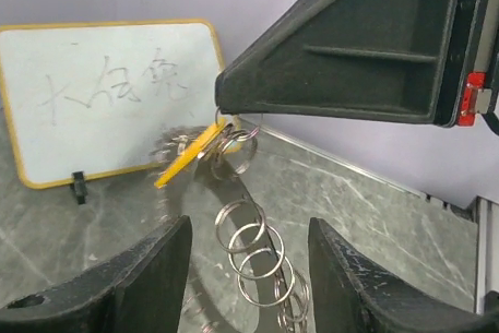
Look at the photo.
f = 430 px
Quick sanity check: is the yellow key seen at (210,134) closer than 8 centimetres to the end effector tips? Answer: yes
